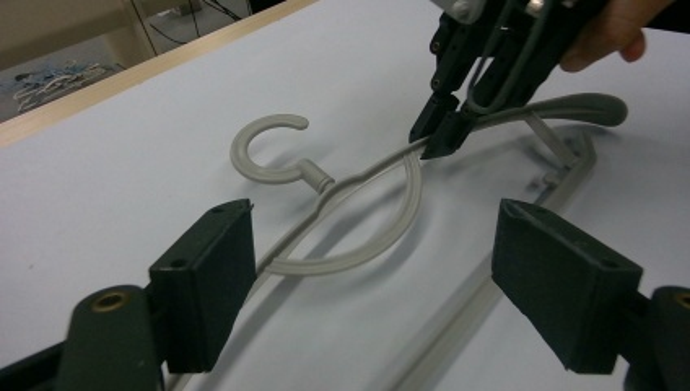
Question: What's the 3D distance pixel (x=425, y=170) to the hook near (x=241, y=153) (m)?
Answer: 0.138 metres.

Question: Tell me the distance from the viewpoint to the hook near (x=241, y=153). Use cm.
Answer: 26.3 centimetres.

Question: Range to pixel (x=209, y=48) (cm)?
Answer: 46.0 centimetres.

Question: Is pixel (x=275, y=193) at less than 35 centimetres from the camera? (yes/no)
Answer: Yes.

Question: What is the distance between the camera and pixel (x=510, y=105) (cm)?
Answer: 19.3 centimetres.

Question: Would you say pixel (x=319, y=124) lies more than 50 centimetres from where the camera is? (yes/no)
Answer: No.

